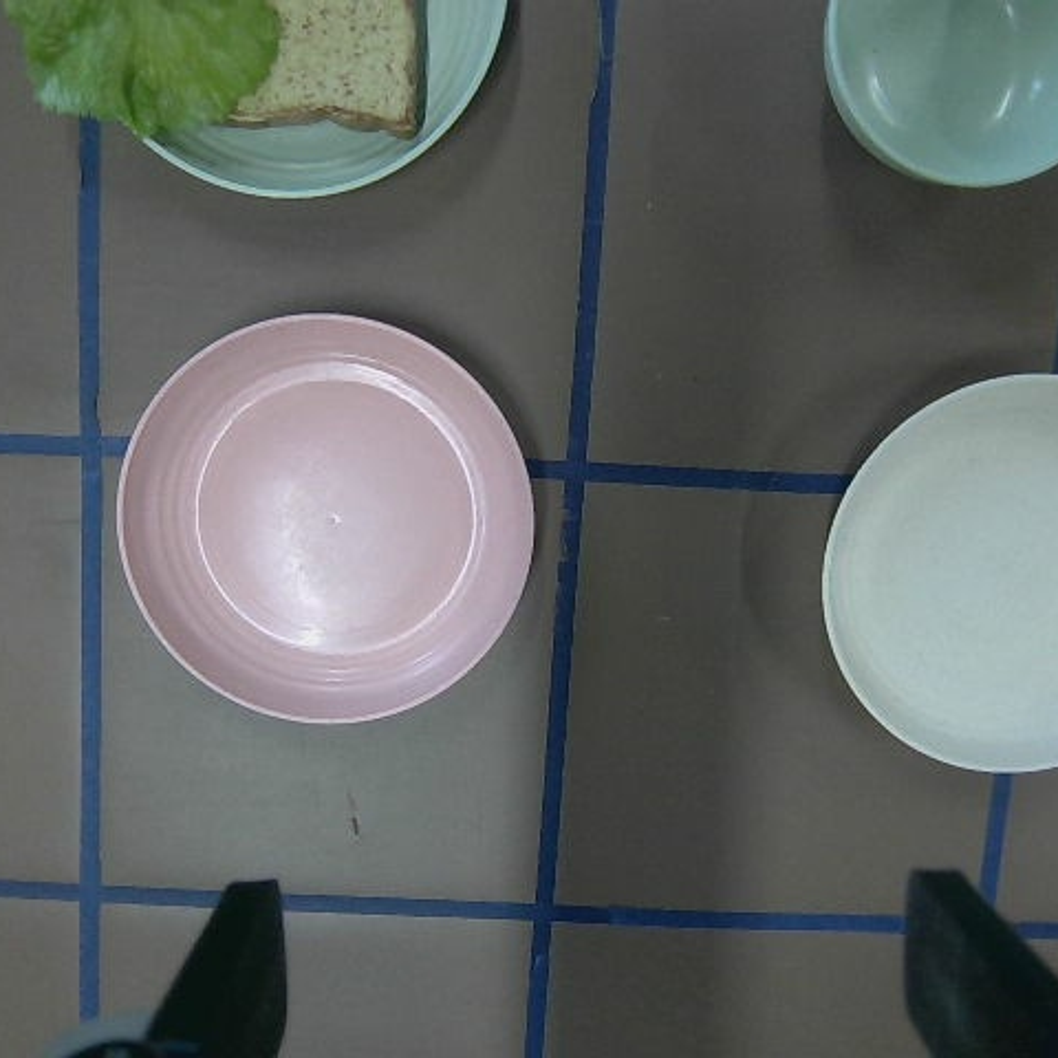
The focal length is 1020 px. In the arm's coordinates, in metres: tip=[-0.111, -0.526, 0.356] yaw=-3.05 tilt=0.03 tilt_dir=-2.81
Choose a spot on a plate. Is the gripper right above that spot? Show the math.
Plate: at (1015, 585)
Spot straight below the gripper: (515, 573)
Offset right in the image ≈ 0.258 m
Offset up in the image ≈ -0.014 m
Image right, in the arm's axes = (cos(yaw), sin(yaw)) = (cos(-3.05), sin(-3.05)) = (-0.996, -0.091)
Image up, in the arm's axes = (-sin(yaw), cos(yaw)) = (0.091, -0.996)
Move = offset right * image right + offset up * image up = 0.258 * (-0.996, -0.091) + (-0.014) * (0.091, -0.996) = (-0.258, -0.010) m
New position = tip + move = (-0.111, -0.526) + (-0.258, -0.010) = (-0.369, -0.536) m
Distance to move = sqrt((-0.258)^2 + (-0.010)^2) = 0.258 m
Lined up (within 0.02 m)? 0.258 >= 0.02, so no
